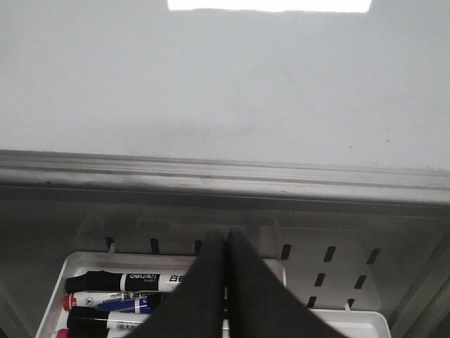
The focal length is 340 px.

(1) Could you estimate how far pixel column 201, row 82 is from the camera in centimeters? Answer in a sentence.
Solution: In camera coordinates, pixel column 201, row 82 has a depth of 20.4 centimeters.
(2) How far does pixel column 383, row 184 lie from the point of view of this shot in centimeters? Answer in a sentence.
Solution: From the look of it, pixel column 383, row 184 is 19.8 centimeters from the camera.
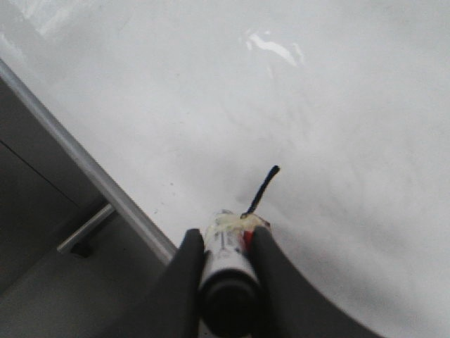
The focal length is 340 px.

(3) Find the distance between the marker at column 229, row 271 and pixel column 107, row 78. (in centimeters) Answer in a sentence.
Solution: The 3D distance between the marker at column 229, row 271 and pixel column 107, row 78 comes to 24.7 centimeters.
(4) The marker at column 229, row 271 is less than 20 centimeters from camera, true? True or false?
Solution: True
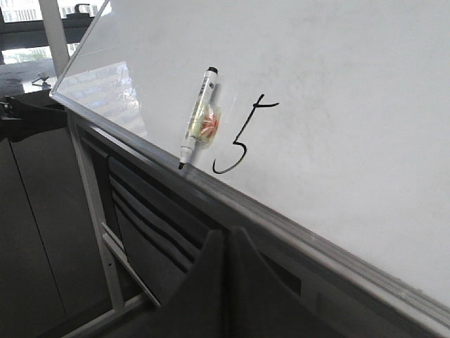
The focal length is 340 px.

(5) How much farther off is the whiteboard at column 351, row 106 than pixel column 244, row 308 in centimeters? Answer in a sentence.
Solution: Measured from the camera, the whiteboard at column 351, row 106 sits behind pixel column 244, row 308 by 23.0 centimeters.
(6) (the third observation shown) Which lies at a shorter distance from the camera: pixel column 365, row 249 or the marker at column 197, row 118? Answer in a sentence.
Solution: Checking pixel column 365, row 249 against the marker at column 197, row 118, the one with less depth is pixel column 365, row 249.
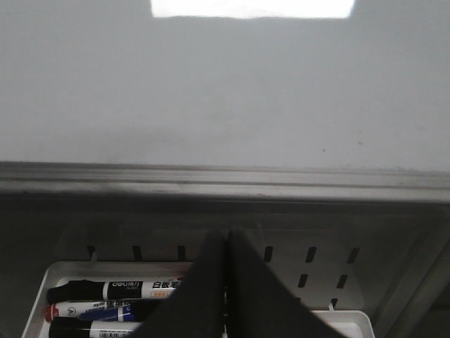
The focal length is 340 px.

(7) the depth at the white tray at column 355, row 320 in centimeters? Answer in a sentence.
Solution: The camera sees the white tray at column 355, row 320 at a depth of 37.5 centimeters.
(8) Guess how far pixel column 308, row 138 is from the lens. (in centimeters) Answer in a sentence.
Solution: The distance from the camera to pixel column 308, row 138 comes out to 20.7 centimeters.
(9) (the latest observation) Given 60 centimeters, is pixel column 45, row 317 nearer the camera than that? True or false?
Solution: True
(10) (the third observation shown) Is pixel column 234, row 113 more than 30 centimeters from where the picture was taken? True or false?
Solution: True
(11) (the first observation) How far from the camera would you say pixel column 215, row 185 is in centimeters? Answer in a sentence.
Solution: Measured from the camera, pixel column 215, row 185 is 19.8 centimeters away.
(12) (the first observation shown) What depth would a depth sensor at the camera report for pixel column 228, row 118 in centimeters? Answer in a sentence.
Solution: The distance between the lens and pixel column 228, row 118 is 20.3 centimeters.
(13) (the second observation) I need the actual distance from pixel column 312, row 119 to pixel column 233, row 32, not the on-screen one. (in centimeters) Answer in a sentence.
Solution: The Euclidean distance from pixel column 312, row 119 to pixel column 233, row 32 measures 7.3 centimeters.
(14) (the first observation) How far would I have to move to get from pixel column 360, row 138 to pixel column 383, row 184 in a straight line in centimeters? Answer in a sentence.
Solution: Pixel column 383, row 184 lies at a distance from pixel column 360, row 138 of about 2.9 centimeters.
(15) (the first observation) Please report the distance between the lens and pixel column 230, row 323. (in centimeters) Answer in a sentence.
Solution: From the look of it, pixel column 230, row 323 is 10.1 centimeters from the camera.
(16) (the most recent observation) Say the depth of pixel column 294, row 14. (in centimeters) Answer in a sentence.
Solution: Along the camera's viewing axis, pixel column 294, row 14 is 21.2 centimeters out.
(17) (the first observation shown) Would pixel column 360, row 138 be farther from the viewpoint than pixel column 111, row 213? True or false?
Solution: False
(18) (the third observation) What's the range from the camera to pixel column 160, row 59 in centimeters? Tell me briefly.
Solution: Pixel column 160, row 59 sits 55.2 centimeters from the camera.
